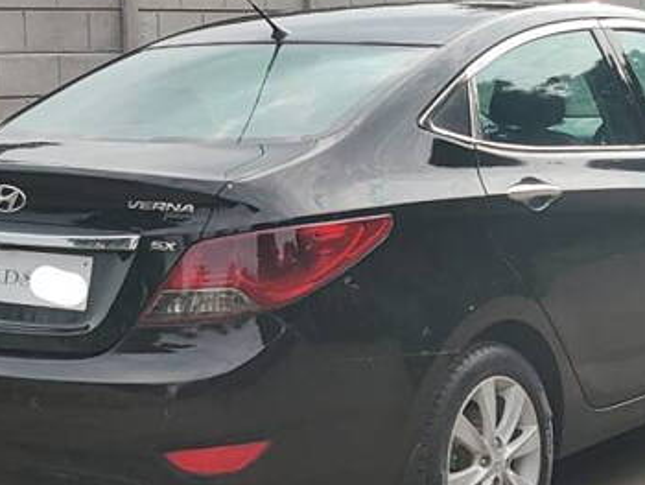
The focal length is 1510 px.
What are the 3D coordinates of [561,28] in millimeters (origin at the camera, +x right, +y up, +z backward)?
(766, 686, -4828)

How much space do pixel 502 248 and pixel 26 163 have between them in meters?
1.29

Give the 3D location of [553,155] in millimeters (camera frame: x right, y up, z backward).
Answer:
(690, 259, -4496)

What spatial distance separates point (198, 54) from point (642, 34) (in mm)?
1541

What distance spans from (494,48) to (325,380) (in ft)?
4.50

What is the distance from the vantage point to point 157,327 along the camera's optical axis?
3.62 meters

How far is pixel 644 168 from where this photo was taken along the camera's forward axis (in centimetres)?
481

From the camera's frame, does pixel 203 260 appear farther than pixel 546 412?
No

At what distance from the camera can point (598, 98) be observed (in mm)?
4830

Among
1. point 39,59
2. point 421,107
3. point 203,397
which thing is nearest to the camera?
point 203,397

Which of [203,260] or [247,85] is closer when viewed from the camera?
[203,260]

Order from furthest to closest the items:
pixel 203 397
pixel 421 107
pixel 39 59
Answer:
1. pixel 39 59
2. pixel 421 107
3. pixel 203 397

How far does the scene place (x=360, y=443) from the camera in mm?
3738

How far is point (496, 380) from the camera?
4105mm

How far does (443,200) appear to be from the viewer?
4018 mm

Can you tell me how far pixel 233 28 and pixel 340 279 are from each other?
1.65 meters

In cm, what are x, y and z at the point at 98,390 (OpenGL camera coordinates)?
(-53, -35, -360)

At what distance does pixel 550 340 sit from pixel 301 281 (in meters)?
0.97

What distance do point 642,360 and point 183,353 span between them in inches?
68.5

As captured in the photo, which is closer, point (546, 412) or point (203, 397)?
point (203, 397)

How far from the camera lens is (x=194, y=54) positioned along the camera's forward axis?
487 cm

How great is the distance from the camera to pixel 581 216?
446 centimetres

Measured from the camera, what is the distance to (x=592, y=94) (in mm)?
4815
